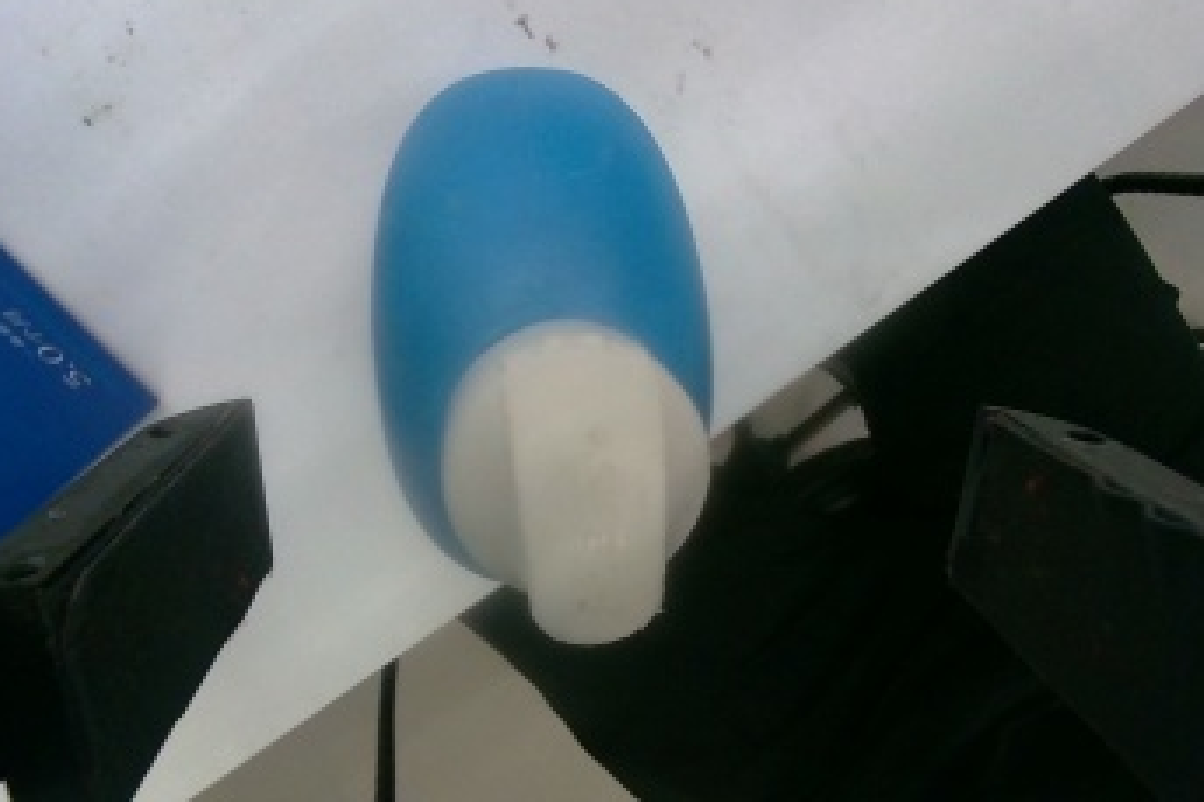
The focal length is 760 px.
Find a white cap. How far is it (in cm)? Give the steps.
Position in the image: (575, 439)
Edges: (484, 569), (675, 378)
Apparent size = sqrt((675 - 484)^2 + (569 - 378)^2) = 270 px
Real size ≈ 3.4 cm
Depth = focal length * real size / apparent size = 760 * 3.4 / 270 = 9.6 cm
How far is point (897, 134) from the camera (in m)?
0.298
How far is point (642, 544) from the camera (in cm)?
8.8
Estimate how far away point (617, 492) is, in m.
0.087
